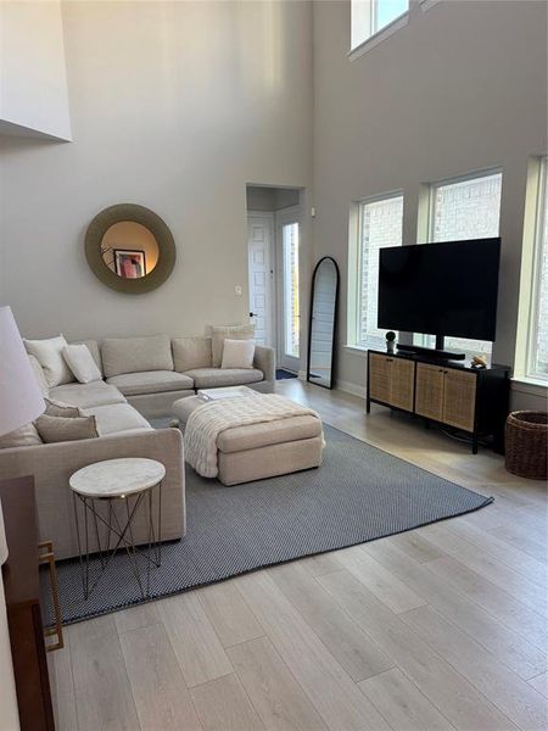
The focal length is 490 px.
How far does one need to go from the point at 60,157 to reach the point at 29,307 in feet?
5.31

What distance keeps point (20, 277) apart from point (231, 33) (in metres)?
3.71

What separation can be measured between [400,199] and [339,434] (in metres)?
2.61

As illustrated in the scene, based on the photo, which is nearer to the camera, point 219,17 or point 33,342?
point 33,342

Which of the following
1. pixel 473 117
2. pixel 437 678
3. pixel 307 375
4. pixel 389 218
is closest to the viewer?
pixel 437 678

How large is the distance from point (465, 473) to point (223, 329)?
3.28 meters

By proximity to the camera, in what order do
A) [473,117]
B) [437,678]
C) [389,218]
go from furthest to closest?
[389,218] → [473,117] → [437,678]

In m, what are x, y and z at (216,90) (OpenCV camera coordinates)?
(-0.68, -3.24, 5.82)

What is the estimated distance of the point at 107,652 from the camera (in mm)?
1886

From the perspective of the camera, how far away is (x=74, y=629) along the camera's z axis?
2012 mm

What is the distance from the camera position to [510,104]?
3766mm

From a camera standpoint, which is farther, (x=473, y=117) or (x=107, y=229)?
(x=107, y=229)

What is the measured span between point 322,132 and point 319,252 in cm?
148

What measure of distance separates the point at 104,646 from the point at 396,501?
1855 mm

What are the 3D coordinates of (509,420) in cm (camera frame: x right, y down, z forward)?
(169, 40, 355)

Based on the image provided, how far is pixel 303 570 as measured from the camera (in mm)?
2402

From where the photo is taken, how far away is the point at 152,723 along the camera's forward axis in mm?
1585

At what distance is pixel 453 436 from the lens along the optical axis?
4.27 meters

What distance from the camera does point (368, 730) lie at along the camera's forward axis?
5.08ft

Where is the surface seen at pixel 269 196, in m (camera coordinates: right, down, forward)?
(-0.06, -2.55, 7.46)

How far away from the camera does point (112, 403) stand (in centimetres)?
408

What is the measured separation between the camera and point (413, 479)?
3402 mm

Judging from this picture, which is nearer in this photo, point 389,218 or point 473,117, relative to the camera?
point 473,117
